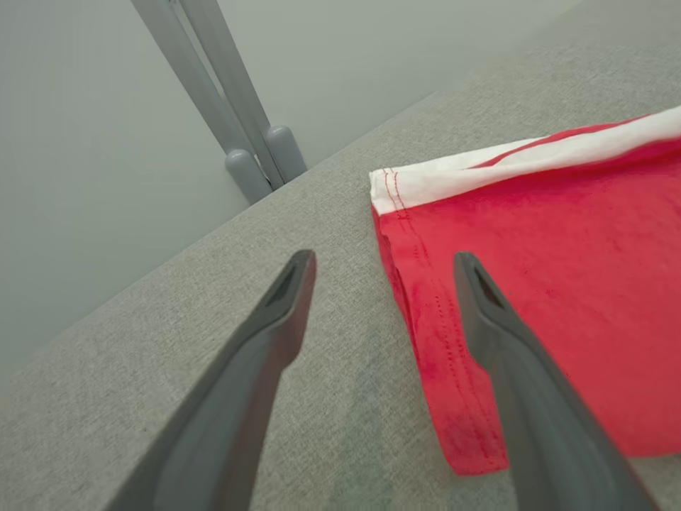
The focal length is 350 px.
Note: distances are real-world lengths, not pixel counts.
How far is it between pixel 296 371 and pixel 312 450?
1.42 inches

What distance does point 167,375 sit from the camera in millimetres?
191

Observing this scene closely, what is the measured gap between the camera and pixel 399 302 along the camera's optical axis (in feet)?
0.58

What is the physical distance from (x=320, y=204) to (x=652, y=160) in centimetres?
19.9

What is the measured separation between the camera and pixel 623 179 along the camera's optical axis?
0.17 m

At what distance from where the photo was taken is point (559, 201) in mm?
175

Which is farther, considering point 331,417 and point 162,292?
point 162,292

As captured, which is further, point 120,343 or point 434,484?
point 120,343

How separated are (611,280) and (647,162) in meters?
0.08

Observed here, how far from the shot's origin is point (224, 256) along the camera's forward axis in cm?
23.9

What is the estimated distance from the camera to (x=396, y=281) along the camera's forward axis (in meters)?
0.18

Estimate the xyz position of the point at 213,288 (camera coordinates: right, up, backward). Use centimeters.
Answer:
(-7.9, -2.1, -22.5)

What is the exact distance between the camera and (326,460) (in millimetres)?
146

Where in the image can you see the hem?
[418, 311]

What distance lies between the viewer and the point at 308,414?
0.522 feet

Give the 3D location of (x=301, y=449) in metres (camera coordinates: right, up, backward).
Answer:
(-0.017, -0.083, -0.151)

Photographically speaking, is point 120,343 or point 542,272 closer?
point 542,272

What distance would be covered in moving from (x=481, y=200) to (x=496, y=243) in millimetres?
36
